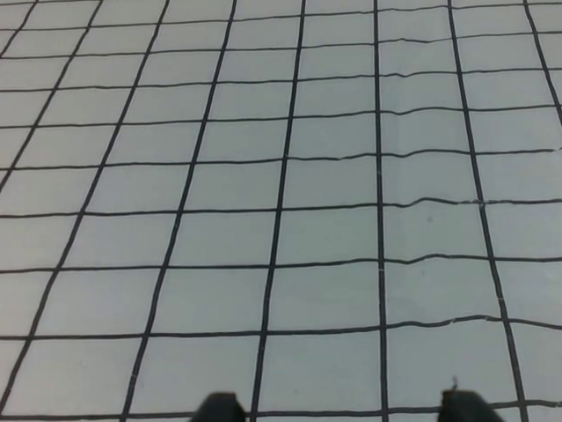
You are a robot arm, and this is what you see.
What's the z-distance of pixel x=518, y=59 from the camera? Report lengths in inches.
18.4 in
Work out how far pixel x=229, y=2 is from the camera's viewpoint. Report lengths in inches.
22.1 in
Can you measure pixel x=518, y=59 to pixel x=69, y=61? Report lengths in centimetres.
27.8 cm
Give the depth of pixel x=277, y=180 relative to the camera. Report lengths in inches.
15.7 in
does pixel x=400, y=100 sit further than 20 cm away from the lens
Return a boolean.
true
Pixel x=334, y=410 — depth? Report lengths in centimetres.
28.6 cm
